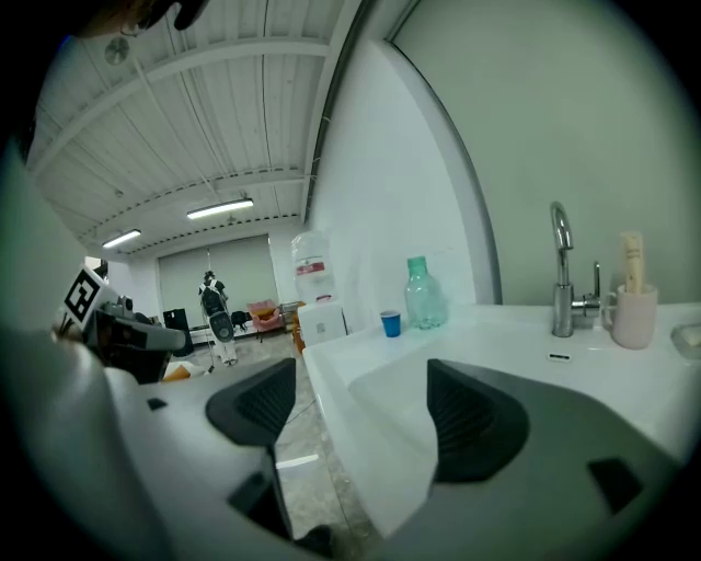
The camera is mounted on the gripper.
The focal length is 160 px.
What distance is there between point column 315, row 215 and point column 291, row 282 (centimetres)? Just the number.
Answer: 184.1
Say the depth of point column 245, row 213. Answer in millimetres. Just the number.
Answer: 3305
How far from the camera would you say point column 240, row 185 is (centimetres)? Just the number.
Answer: 213.5
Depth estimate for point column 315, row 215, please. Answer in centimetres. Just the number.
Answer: 284.4
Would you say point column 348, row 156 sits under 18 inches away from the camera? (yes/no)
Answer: No.
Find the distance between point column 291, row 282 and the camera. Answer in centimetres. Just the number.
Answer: 392.4
